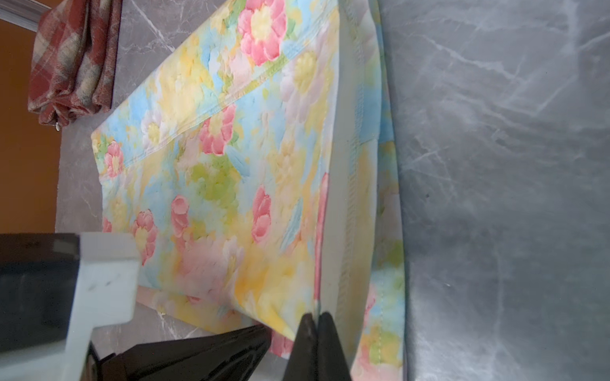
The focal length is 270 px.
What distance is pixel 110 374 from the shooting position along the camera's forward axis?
144mm

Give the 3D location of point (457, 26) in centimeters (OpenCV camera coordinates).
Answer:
(7.9, -8.0, 13.1)

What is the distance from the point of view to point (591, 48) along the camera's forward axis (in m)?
0.101

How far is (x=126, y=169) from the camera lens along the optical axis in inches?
12.23

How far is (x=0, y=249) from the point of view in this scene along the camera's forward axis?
93mm

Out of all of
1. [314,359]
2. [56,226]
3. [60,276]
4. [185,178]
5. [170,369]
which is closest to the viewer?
[314,359]

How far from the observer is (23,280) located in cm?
8.9

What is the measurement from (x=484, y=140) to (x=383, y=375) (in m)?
0.123

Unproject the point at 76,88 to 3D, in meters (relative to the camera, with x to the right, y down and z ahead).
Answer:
(-0.328, -0.138, 0.392)

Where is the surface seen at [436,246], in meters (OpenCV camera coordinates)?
(0.067, 0.026, 0.134)

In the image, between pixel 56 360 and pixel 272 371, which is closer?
pixel 56 360

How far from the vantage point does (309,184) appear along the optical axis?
0.529 feet

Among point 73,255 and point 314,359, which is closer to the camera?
point 314,359

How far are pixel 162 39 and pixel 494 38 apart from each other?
347 millimetres

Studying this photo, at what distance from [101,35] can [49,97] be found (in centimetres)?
12.5

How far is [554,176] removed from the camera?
0.352ft

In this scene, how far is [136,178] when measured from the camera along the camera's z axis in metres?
0.294

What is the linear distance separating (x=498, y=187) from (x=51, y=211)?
0.721 meters

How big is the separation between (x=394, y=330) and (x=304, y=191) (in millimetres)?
86

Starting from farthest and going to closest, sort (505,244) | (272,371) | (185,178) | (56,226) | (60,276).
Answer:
(56,226) > (185,178) > (272,371) > (505,244) > (60,276)

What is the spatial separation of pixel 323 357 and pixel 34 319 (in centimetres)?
9.6

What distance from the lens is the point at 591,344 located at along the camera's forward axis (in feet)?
0.330

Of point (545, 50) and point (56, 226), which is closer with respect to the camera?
point (545, 50)
